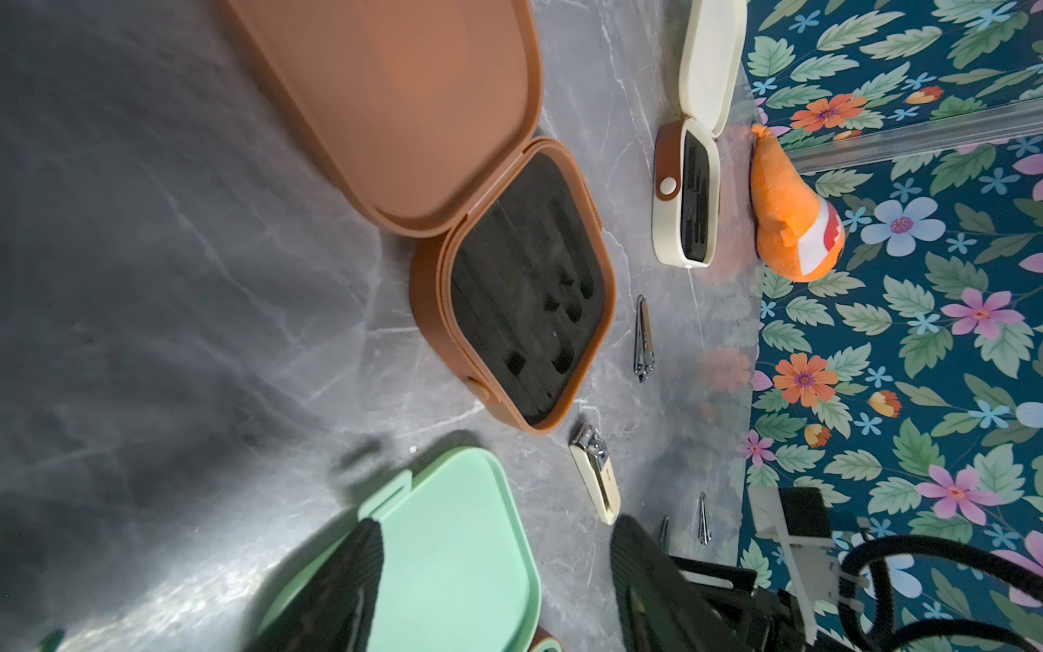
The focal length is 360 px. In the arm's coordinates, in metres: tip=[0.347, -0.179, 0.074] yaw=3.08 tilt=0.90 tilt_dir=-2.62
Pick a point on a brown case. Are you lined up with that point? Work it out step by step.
Brown case: at (407, 85)
Where the gripper would land if it went straight down: (388, 470)
Gap right in the image ~ -0.006 m (measured parallel to the ground, though from here the point appears right of the landing spot)
Gap up in the image ~ 0.120 m
Image right, in the arm's axes = (cos(yaw), sin(yaw)) = (cos(3.08), sin(3.08)) = (-0.998, 0.062)
Image up, in the arm's axes = (-sin(yaw), cos(yaw)) = (-0.062, -0.998)
Move = gap right * image right + gap up * image up = -0.006 * (-0.998, 0.062) + 0.120 * (-0.062, -0.998) = (-0.001, -0.120) m
Target = tip + move = (0.347, -0.179) + (-0.001, -0.120) = (0.346, -0.299) m
Distance to move = sqrt((-0.001)**2 + (-0.120)**2) = 0.120 m
Lined up (within 0.02 m)? 0.120 >= 0.02, so no
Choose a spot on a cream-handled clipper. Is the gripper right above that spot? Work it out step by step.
Cream-handled clipper: at (588, 446)
Where the gripper would land if it went straight down: (388, 470)
Gap right in the image ~ 0.125 m
Gap up in the image ~ -0.020 m (measured parallel to the ground, though from here the point appears above the landing spot)
Image right, in the arm's axes = (cos(yaw), sin(yaw)) = (cos(3.08), sin(3.08)) = (-0.998, 0.062)
Image up, in the arm's axes = (-sin(yaw), cos(yaw)) = (-0.062, -0.998)
Move = gap right * image right + gap up * image up = 0.125 * (-0.998, 0.062) + (-0.020) * (-0.062, -0.998) = (-0.124, 0.028) m
Target = tip + move = (0.347, -0.179) + (-0.124, 0.028) = (0.223, -0.151) m
Distance to move = sqrt((-0.124)**2 + 0.028**2) = 0.127 m
Lined up (within 0.02 m)? 0.127 >= 0.02, so no
